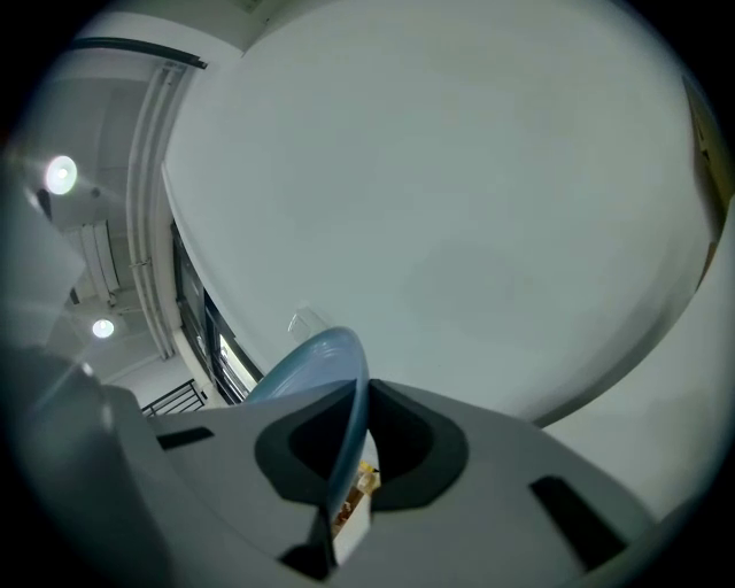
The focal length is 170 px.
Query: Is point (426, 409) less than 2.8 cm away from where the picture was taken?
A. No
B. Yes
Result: A. No
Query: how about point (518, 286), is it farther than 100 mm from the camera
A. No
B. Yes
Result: B. Yes
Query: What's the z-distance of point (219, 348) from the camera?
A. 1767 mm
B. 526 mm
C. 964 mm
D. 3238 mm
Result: A. 1767 mm
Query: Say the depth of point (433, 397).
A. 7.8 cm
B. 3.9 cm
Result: A. 7.8 cm
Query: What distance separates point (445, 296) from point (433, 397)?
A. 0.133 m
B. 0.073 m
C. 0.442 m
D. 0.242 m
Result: D. 0.242 m
